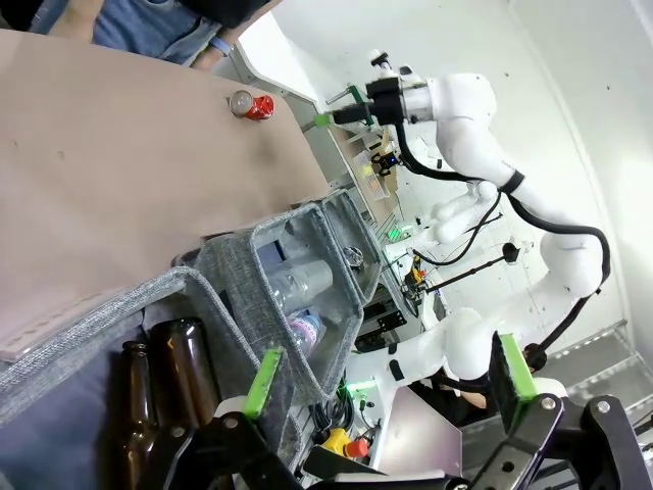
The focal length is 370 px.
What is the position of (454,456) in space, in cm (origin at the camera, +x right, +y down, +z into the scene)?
(41.5, 67.2, 103.1)

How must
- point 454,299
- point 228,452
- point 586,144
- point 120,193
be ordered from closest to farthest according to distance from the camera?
1. point 228,452
2. point 120,193
3. point 586,144
4. point 454,299

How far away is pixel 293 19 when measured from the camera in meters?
2.832

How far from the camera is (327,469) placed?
1.872ft

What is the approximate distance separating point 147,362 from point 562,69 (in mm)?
3534

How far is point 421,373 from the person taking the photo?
34.41 inches

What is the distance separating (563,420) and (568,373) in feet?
12.261

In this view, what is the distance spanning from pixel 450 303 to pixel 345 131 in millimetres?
2153

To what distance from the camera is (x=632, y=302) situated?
2.630 m

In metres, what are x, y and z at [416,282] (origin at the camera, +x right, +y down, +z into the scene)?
(0.552, 0.194, 2.241)

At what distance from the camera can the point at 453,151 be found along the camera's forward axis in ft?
1.975

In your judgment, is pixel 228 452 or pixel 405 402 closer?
pixel 228 452

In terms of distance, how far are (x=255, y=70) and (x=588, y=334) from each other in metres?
3.746

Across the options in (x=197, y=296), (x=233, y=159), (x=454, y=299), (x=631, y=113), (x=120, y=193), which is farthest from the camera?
(x=454, y=299)

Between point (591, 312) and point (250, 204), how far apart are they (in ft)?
11.999

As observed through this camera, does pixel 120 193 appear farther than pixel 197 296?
Yes

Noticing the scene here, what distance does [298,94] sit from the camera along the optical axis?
126.7cm

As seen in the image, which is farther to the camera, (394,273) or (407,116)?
(394,273)

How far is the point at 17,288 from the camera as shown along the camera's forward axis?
0.227 m

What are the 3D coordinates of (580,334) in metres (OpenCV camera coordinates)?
(2.527, 0.835, 3.040)

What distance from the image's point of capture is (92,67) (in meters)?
0.382

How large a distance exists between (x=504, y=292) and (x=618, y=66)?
90.81 inches

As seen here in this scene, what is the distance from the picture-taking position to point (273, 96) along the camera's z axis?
97.4 cm
